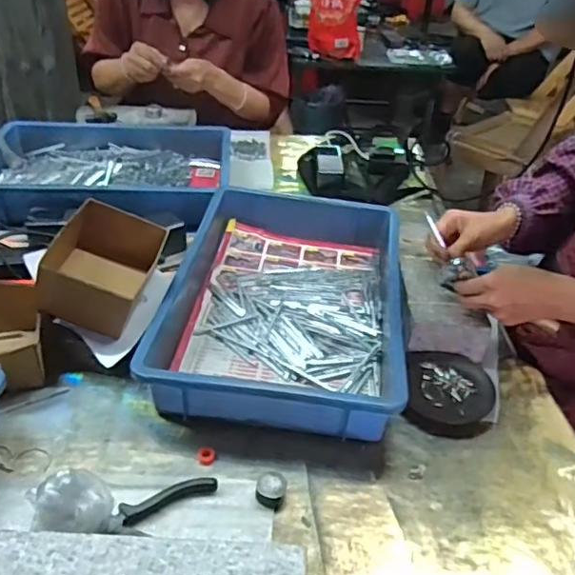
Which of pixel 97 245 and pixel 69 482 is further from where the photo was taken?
pixel 97 245

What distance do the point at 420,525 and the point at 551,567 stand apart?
0.122m

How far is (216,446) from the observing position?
2.094ft

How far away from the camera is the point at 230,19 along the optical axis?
4.617 feet

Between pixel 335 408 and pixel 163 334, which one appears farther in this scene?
pixel 163 334

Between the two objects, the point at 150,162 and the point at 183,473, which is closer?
the point at 183,473

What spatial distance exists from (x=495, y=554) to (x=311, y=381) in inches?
10.65

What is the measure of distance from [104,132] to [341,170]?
0.506 meters

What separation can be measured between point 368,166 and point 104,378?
0.789 meters

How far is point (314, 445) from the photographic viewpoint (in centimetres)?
64.8

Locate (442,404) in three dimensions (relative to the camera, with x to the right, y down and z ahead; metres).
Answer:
(0.186, 0.140, 0.700)

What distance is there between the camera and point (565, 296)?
0.674 meters

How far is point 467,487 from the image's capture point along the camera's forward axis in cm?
60.9

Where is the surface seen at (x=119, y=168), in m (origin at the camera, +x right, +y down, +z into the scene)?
(-0.313, -0.223, 1.091)

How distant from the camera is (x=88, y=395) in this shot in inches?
26.70

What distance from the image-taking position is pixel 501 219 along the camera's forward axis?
2.693ft

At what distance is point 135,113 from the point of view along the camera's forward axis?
4.261ft

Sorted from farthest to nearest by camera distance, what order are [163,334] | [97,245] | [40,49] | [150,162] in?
[40,49] > [150,162] > [97,245] > [163,334]

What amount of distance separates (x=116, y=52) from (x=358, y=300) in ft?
3.363

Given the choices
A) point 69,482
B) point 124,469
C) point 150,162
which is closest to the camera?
point 69,482

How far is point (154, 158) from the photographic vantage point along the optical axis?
118.0 centimetres

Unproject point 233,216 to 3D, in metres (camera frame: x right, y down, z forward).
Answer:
(-0.089, -0.117, 0.965)
